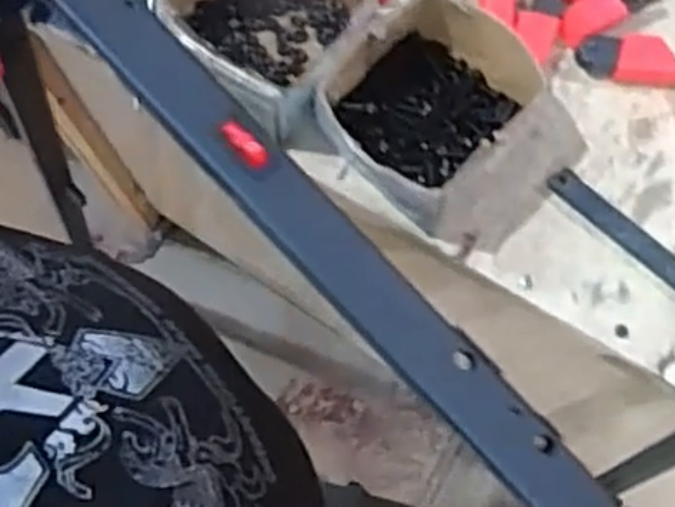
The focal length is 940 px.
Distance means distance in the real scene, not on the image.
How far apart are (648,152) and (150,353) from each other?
1.733ft

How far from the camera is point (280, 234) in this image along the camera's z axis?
403 mm

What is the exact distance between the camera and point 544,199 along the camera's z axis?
0.777 metres

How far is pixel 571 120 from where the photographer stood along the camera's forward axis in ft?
2.601

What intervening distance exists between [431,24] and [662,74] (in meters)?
0.197

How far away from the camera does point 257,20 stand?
0.816m

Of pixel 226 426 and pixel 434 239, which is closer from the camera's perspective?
pixel 226 426

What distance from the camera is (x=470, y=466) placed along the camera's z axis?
1.416 m

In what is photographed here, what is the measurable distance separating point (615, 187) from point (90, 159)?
0.697 meters

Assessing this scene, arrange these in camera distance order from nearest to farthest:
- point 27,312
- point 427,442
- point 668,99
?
point 27,312, point 668,99, point 427,442

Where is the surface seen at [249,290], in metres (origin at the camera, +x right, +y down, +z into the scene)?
(-0.139, 0.058, 1.479)

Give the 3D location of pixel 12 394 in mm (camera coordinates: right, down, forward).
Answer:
(-117, 51, 338)

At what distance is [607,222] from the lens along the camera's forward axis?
76.8cm

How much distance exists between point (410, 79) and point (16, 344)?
0.505 meters

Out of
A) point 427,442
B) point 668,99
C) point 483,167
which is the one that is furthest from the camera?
point 427,442

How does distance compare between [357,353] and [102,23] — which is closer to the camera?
[102,23]

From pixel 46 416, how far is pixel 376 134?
0.476 meters

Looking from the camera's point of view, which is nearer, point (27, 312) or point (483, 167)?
point (27, 312)

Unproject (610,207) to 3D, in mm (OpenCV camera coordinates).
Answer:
(223, -37, 769)

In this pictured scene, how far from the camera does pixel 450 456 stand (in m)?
1.430

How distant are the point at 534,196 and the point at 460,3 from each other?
168mm

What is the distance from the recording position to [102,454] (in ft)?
1.150

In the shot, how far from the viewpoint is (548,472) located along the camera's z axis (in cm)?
41.2
